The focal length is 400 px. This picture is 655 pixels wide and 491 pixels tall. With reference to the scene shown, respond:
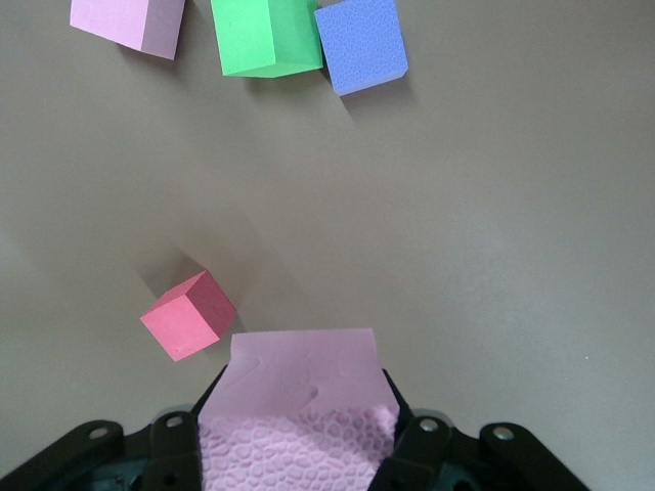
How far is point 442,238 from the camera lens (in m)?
0.408

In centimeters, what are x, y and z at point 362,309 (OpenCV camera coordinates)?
(3.5, 6.6, 44.0)

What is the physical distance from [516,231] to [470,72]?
16.1cm

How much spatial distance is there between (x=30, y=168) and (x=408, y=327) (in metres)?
0.441

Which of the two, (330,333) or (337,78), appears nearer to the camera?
(330,333)

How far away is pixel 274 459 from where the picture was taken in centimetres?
12.0

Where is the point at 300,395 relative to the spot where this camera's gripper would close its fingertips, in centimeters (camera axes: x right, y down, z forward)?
(0.0, -1.4, -3.4)

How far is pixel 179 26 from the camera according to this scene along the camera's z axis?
1.181 feet

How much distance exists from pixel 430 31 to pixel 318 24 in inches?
4.34

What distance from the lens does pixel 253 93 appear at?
0.376 meters

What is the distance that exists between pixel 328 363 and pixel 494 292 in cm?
32.5

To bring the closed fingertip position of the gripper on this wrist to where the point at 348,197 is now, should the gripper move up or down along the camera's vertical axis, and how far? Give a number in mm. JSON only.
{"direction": "up", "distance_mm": 115}

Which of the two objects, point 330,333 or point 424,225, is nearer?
point 330,333

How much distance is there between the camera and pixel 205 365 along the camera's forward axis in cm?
48.0

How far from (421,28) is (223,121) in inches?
7.92

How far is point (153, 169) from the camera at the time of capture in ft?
1.333

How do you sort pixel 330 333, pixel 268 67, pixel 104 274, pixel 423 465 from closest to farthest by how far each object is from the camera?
pixel 423 465 < pixel 330 333 < pixel 268 67 < pixel 104 274

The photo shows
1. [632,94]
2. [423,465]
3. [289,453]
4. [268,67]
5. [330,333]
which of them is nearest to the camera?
[423,465]

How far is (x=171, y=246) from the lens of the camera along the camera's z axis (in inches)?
17.02

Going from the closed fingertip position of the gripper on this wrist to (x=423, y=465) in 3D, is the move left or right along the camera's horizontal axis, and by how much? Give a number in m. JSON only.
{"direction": "right", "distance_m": 0.031}

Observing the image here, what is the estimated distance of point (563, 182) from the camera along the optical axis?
1.250 ft

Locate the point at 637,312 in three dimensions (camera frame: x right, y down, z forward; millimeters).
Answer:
(326, 67, 418)

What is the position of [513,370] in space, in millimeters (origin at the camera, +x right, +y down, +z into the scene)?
(209, 139, 451)

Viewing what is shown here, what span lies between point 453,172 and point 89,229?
391mm

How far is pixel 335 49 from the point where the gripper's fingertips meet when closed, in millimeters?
260

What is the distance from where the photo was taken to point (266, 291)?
1.448ft
